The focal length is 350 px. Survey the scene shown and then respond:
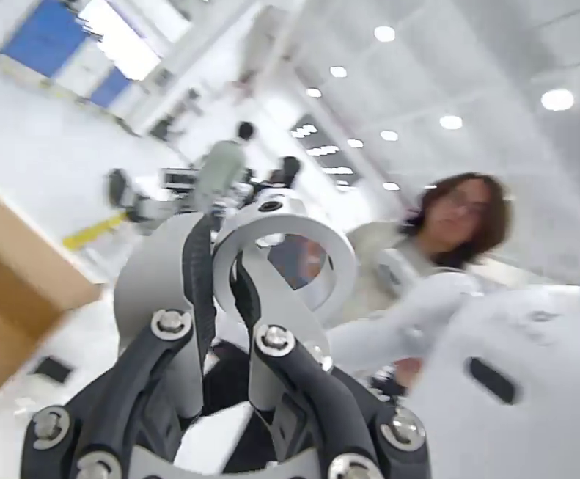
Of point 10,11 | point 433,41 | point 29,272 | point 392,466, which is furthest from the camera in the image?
point 433,41

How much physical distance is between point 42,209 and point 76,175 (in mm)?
1109

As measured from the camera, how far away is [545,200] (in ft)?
17.511

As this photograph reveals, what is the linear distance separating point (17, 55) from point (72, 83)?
1027mm

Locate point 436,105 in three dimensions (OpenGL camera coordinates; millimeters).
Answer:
(2098, 1927, -5495)

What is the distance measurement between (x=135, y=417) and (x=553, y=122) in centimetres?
549.7

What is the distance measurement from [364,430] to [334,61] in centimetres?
683.2

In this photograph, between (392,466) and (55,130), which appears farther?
(55,130)

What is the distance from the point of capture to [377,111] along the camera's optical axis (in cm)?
642.0

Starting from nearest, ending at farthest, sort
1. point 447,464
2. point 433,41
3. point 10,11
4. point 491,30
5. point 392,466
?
point 392,466 → point 447,464 → point 10,11 → point 491,30 → point 433,41

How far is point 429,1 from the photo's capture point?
4.338 m

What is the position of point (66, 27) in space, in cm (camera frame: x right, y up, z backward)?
(-267.5, 259.9, -381.5)

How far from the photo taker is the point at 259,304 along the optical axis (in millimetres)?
103

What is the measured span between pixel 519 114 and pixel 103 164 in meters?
5.091

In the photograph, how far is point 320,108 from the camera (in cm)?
721.9

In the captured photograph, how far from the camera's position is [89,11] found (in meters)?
4.804

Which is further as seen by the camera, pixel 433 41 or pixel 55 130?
pixel 433 41

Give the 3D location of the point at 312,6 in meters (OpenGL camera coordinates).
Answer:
(0.355, 3.598, -5.548)

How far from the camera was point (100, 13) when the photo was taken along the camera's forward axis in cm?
492.6

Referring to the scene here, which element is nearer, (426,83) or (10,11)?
(10,11)

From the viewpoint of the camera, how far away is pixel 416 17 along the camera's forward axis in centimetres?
460.1

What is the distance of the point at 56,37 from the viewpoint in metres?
3.791

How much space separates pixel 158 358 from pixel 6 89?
14.377 ft
